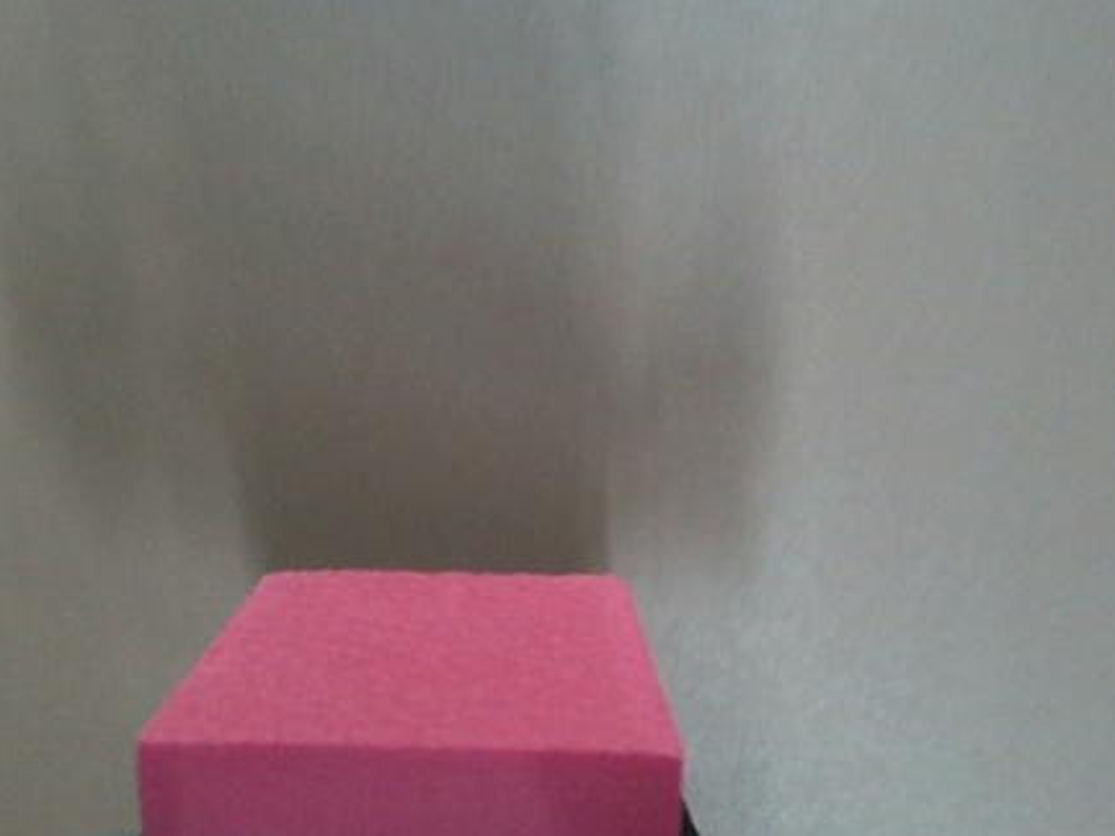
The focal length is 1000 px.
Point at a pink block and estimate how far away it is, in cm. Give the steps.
Location: (409, 785)
Edge pixels: (143, 811), (680, 811)
Span in the image = 680 - 143 = 537 px
Real span ~ 5.8 cm
Depth = focal length * real span / span in the image = 1000 * 5.8 / 537 = 10.8 cm
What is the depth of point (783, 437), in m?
0.185
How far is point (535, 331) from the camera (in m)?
0.187
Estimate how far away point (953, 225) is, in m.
0.176
